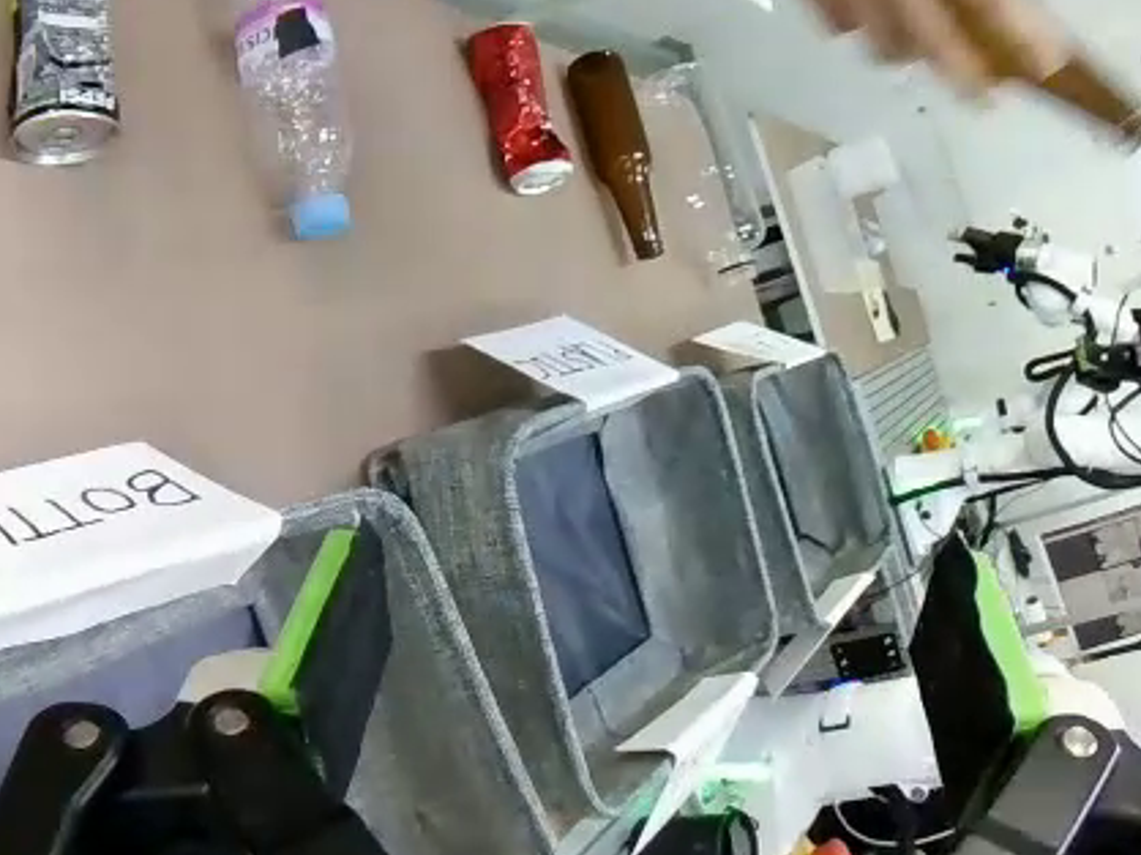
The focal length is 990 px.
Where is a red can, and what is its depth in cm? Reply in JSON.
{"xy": [503, 53], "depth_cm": 73.4}
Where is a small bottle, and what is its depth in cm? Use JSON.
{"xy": [285, 39], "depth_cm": 51.2}
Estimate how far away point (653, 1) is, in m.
3.659
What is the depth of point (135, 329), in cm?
43.5
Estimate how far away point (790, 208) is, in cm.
199.1
